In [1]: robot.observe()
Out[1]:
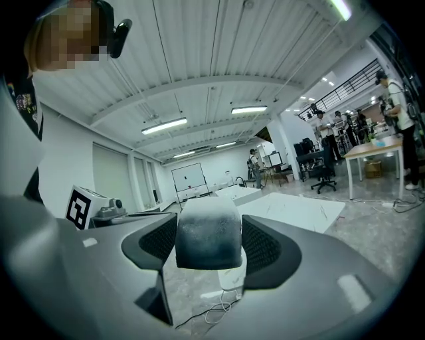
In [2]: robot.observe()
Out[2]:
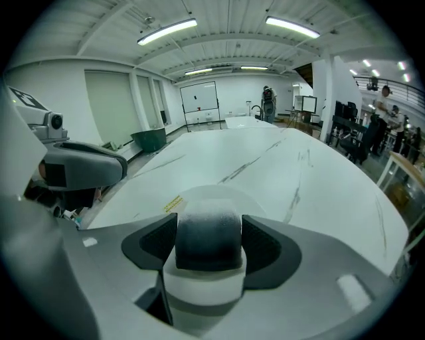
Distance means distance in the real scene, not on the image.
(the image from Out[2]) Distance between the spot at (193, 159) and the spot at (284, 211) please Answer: I'd say 26 centimeters.
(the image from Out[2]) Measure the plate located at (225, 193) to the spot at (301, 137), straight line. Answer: Around 49 centimeters, point to point.
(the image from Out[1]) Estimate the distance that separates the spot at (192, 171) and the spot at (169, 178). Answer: Estimated: 166 centimeters.
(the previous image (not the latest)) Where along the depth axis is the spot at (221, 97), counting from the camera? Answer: Depth: 225 centimeters.
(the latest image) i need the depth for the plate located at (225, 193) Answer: I'd estimate 18 centimeters.
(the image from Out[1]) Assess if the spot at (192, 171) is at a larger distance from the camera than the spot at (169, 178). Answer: no
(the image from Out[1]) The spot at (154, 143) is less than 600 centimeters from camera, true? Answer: yes
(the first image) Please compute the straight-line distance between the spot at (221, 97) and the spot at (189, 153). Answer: It's about 307 centimeters.
